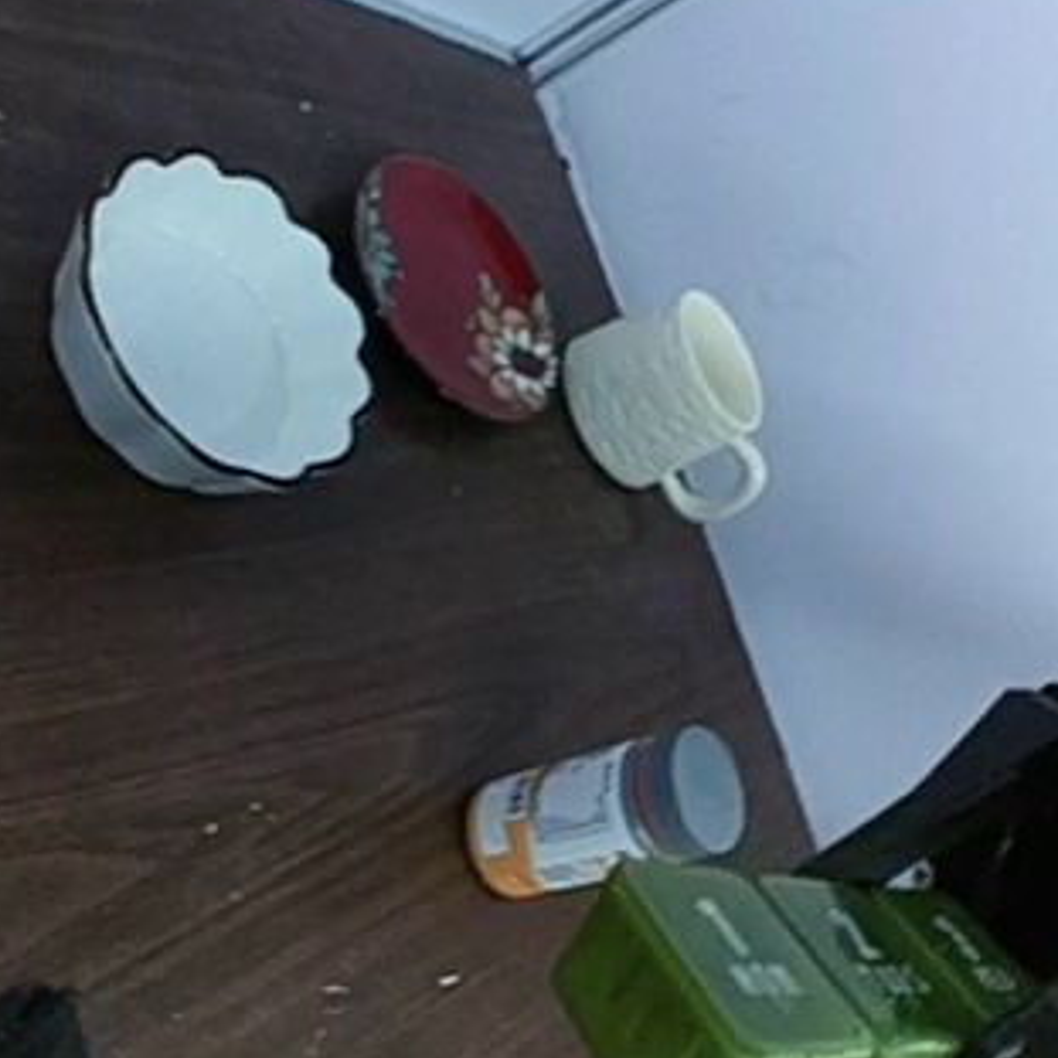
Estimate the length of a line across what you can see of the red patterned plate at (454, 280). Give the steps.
Real size ≈ 15.4 cm
Edge pixels: (375, 168), (536, 408)
Apparent size = √((536 − 375)² + (408 − 168)²) = 289 px
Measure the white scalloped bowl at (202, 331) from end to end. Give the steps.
Real size ≈ 13.4 cm
Edge pixels: (122, 167), (281, 483)
Apparent size = √((281 − 122)² + (483 − 167)²) = 354 px
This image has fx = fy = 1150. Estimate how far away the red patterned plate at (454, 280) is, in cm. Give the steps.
Distance from the camera = focal length × real size ÷ apparent size = 1150 × 15.4 ÷ 289 = 61.3 cm
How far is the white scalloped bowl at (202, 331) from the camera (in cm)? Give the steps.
Distance from the camera = focal length × real size ÷ apparent size = 1150 × 13.4 ÷ 354 = 43.5 cm
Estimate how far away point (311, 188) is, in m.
0.553
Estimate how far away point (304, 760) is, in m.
0.417
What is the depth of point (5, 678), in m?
0.329
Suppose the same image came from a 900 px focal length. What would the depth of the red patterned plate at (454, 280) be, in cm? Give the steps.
Distance from the camera = focal length × real size ÷ apparent size = 900 × 15.4 ÷ 289 = 48.0 cm
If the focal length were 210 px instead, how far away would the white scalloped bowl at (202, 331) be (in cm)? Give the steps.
Distance from the camera = focal length × real size ÷ apparent size = 210 × 13.4 ÷ 354 = 7.9 cm
